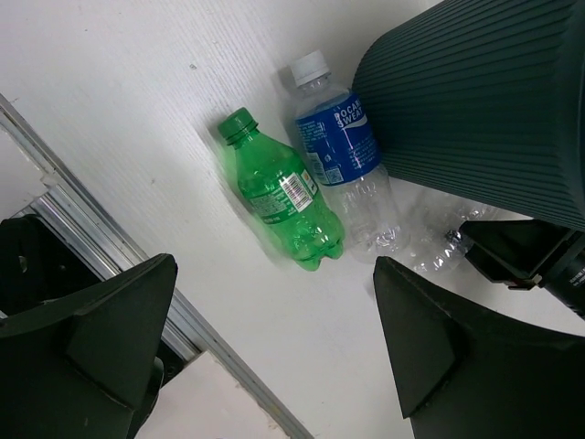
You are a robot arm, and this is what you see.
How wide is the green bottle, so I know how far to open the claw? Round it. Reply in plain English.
About 0.06 metres.
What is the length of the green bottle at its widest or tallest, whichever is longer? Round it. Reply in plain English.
0.15 metres end to end.
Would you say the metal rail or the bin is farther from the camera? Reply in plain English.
The metal rail.
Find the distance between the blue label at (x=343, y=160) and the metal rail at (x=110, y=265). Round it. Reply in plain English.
Roughly 0.23 metres.
